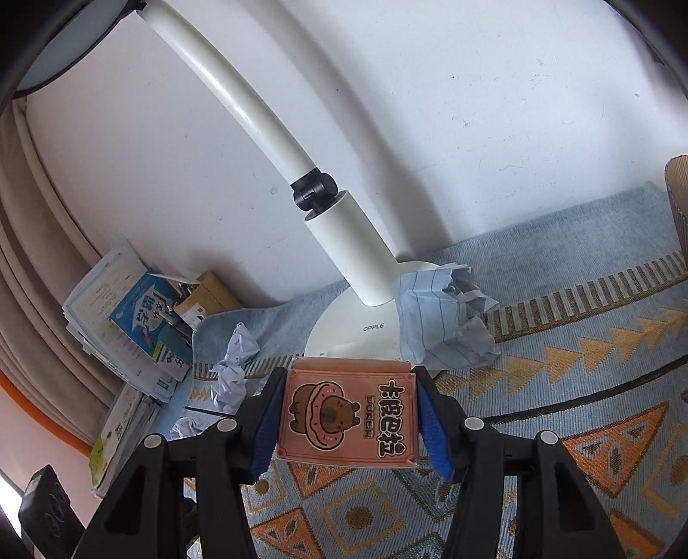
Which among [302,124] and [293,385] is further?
[302,124]

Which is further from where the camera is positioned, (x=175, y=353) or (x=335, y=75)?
(x=175, y=353)

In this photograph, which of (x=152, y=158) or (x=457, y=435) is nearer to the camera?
(x=457, y=435)

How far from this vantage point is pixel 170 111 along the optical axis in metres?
0.224

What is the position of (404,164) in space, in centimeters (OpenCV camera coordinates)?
(5.6, -12.3, 22.3)

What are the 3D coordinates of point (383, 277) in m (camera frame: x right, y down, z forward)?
(0.035, -0.016, 0.238)

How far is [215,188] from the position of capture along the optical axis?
299 millimetres

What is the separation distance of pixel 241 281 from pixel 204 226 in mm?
109

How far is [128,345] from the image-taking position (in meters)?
0.417

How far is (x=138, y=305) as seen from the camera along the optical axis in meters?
0.431

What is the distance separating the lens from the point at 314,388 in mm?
103

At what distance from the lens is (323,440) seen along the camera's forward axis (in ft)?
0.301

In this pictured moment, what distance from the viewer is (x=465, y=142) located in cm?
19.1

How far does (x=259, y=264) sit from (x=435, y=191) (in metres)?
0.258

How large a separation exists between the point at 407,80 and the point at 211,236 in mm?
329

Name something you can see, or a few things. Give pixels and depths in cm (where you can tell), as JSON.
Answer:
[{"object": "pink card box", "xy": [348, 415], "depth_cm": 9.6}, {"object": "mat", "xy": [581, 387]}, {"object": "blue lined crumpled sheet", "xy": [439, 327]}]

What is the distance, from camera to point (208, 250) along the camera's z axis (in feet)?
1.237

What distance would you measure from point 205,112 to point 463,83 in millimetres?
274
